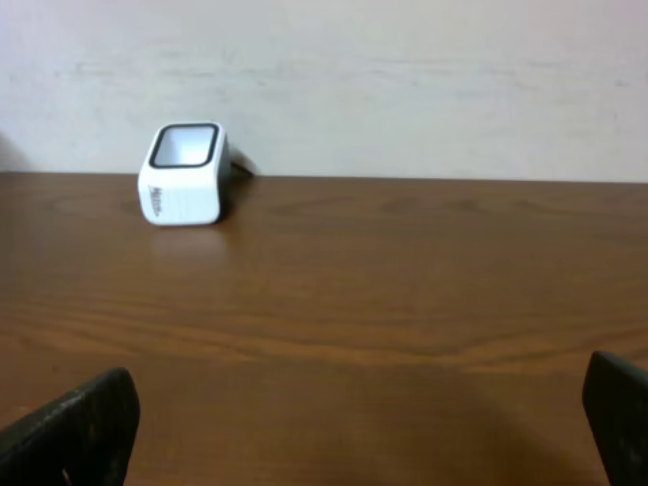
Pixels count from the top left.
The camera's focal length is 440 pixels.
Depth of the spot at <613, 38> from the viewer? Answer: 19 inches.
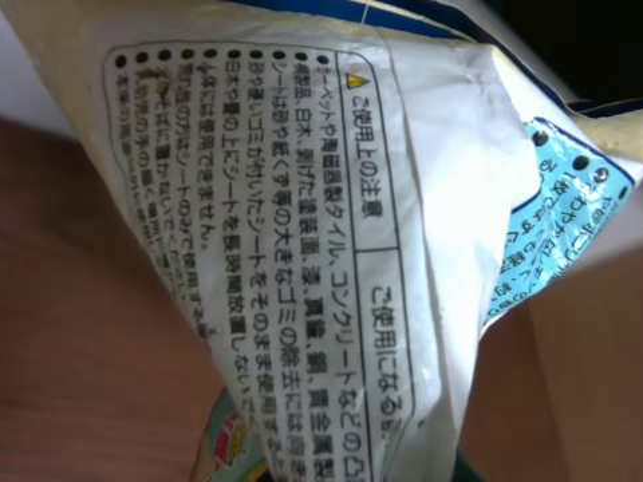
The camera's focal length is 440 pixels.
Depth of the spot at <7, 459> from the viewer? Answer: 15 inches.
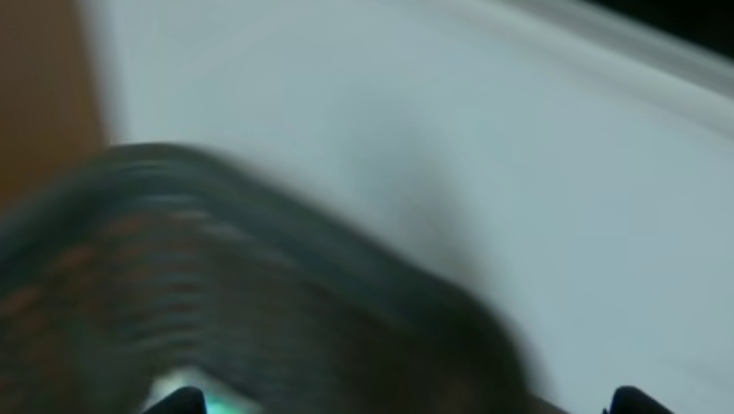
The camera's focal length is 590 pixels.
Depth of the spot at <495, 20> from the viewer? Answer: 16 inches.
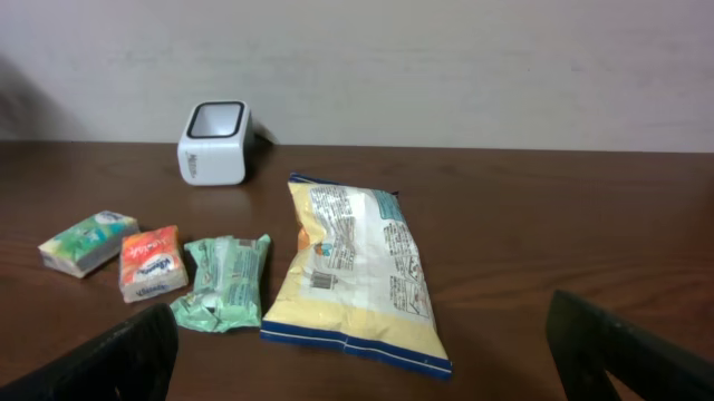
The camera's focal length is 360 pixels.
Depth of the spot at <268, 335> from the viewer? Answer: 9 inches.
